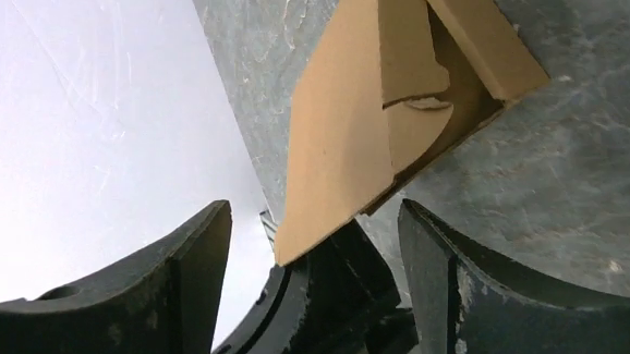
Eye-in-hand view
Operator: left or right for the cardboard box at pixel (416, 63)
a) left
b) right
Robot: b
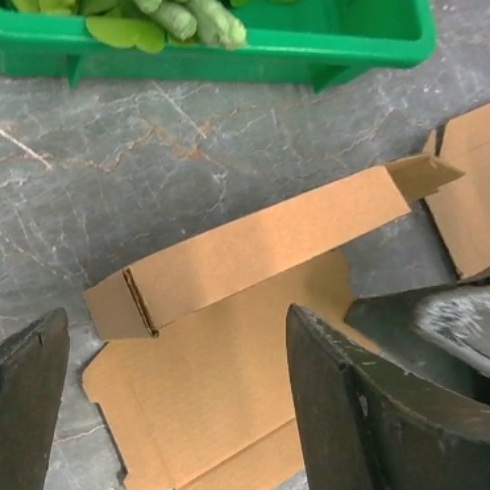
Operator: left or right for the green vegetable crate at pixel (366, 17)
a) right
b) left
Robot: a
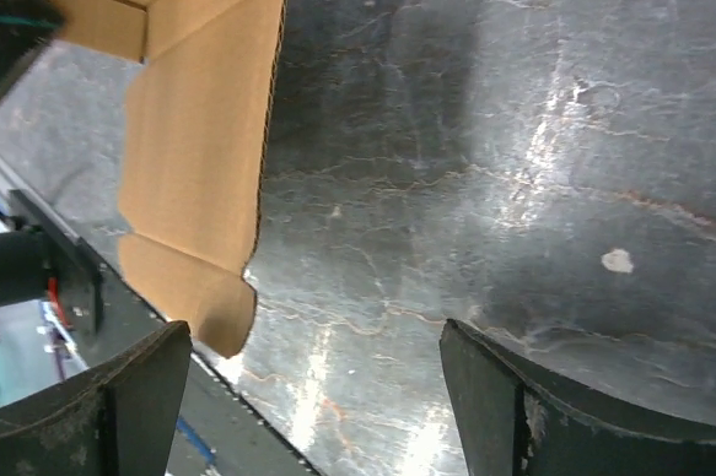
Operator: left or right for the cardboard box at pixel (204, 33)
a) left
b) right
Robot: a
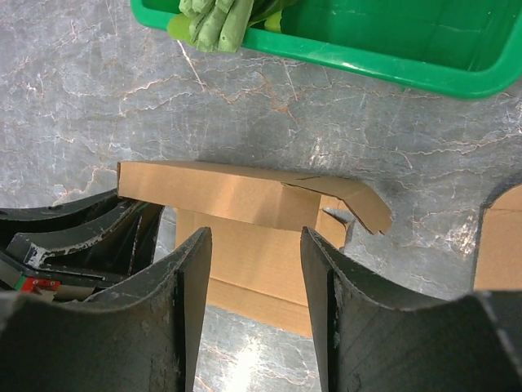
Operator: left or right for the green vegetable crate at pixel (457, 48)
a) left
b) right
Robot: b
